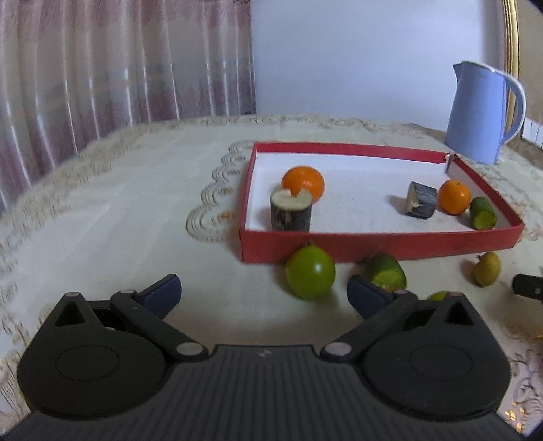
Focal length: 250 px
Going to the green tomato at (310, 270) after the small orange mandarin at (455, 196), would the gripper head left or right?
left
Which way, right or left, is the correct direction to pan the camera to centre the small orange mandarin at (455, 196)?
right
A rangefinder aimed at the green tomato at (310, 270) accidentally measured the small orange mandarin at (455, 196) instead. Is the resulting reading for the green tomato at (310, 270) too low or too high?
too high
